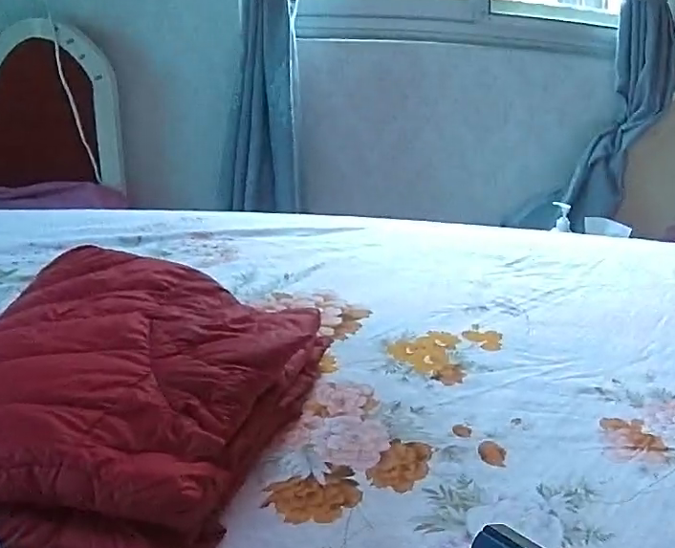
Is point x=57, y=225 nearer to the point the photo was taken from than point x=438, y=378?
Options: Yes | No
No
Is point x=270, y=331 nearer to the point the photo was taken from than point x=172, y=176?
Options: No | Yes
Yes
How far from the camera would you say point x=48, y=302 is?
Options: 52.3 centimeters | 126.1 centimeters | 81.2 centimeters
52.3 centimeters
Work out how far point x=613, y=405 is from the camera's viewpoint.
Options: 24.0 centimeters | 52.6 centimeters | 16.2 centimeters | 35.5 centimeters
52.6 centimeters
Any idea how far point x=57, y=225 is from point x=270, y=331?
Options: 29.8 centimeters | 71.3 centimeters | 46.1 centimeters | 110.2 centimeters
46.1 centimeters
